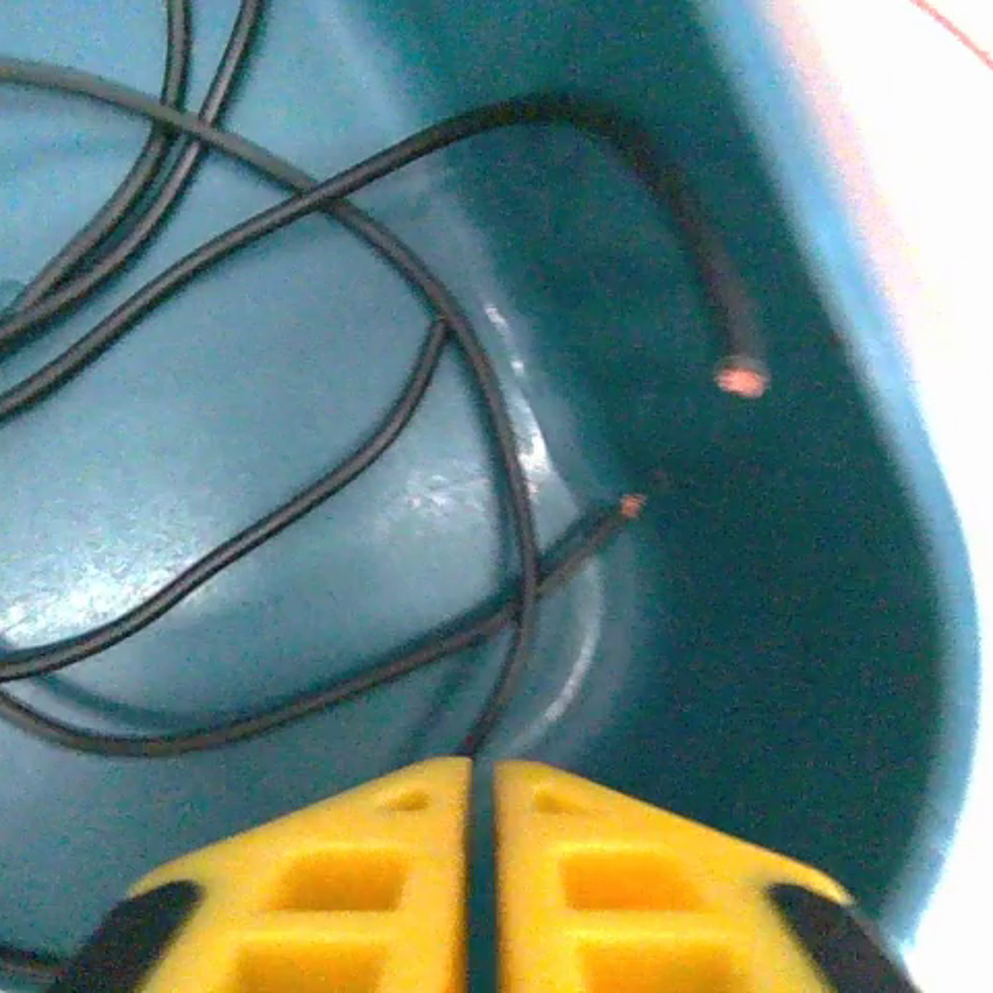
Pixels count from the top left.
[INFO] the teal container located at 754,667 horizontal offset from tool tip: 1.5 inches right.
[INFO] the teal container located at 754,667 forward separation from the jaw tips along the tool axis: 0.8 inches.
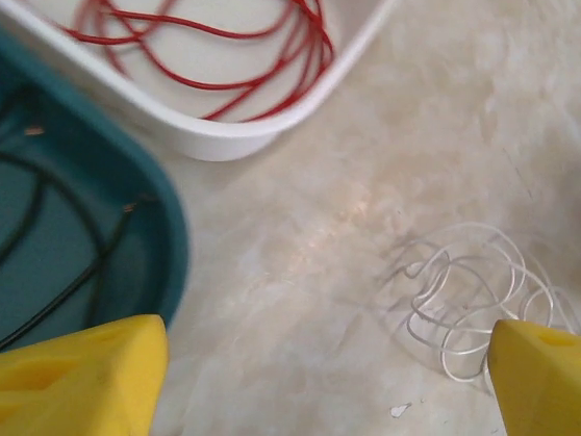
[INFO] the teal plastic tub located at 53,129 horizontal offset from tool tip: 4.6 inches left.
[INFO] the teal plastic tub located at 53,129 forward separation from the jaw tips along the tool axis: 3.8 inches.
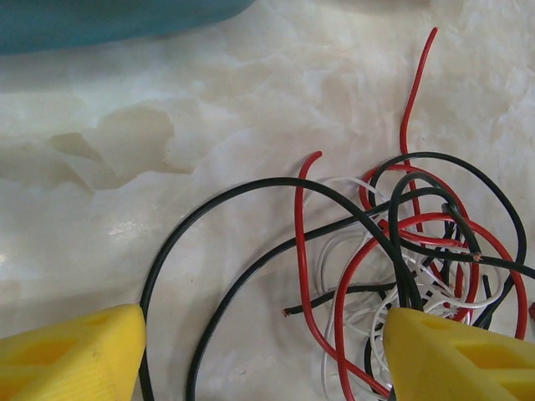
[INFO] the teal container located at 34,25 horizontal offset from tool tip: 2.2 inches left.
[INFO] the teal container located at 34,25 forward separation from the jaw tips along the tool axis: 0.7 inches.
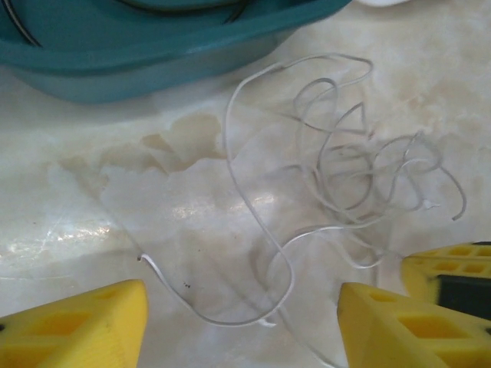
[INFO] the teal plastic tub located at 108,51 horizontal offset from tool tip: 1.4 inches left.
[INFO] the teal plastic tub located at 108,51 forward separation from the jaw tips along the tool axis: 0.7 inches.
